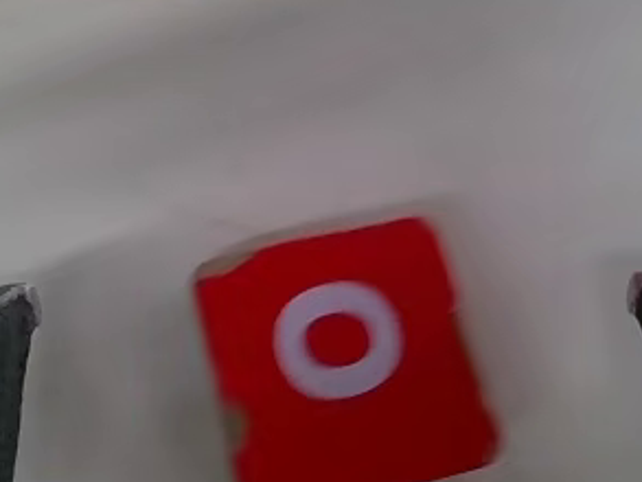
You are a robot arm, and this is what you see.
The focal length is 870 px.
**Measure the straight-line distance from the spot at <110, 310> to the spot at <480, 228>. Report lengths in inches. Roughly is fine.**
2in

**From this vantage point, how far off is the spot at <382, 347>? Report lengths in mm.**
99mm

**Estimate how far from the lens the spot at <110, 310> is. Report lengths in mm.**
104mm

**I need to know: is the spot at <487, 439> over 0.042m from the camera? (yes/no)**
Yes

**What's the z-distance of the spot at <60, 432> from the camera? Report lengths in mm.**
99mm

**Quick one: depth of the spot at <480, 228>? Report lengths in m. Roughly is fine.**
0.11m

